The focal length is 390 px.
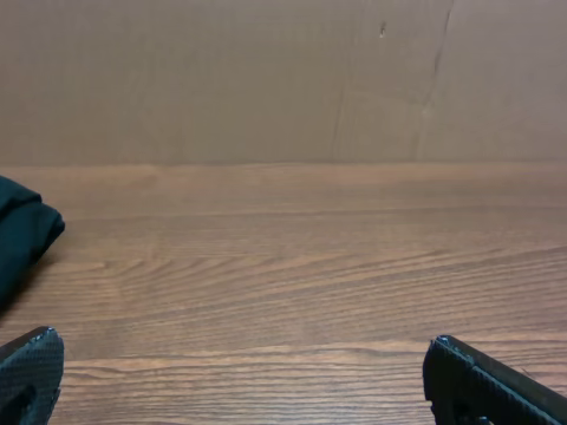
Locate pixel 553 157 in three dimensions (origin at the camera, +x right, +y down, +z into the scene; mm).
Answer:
(484, -99, 735)

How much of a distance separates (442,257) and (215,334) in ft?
0.866

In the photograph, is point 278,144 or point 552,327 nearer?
point 552,327

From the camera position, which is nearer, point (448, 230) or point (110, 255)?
point (110, 255)

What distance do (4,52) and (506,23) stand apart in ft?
2.359

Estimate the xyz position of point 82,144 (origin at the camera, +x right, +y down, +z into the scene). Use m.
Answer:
(-0.306, -0.103, 0.555)

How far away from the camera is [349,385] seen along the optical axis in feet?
0.927

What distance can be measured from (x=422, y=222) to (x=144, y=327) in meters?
0.354

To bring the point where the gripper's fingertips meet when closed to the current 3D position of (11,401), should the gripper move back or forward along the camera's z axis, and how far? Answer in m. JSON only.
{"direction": "back", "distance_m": 0.023}

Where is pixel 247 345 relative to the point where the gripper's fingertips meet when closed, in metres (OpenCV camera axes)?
(-0.019, 0.072, 0.209)

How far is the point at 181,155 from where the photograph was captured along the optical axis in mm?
593

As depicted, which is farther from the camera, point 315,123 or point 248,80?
point 315,123

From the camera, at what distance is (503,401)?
7.2cm

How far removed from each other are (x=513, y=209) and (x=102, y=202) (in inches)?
21.68

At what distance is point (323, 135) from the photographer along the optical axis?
0.625 m

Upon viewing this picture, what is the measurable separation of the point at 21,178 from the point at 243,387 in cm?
45.9

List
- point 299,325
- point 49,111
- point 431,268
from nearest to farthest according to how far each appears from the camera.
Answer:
1. point 299,325
2. point 431,268
3. point 49,111

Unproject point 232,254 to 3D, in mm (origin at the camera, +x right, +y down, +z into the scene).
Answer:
(-55, 45, 406)

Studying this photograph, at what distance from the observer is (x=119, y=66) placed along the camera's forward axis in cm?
51.5

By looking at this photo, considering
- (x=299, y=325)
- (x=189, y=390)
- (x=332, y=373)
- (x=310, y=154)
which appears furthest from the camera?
(x=310, y=154)

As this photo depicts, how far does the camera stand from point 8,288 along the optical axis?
0.953 feet

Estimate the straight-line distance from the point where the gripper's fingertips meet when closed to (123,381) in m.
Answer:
0.217

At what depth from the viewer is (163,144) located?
580mm

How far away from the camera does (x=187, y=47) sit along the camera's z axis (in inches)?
20.55

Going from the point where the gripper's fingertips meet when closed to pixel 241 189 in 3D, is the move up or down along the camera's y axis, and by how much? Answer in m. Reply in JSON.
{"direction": "up", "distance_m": 0.066}

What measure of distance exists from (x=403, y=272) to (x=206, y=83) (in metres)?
0.371

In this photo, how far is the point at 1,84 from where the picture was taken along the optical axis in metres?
0.495
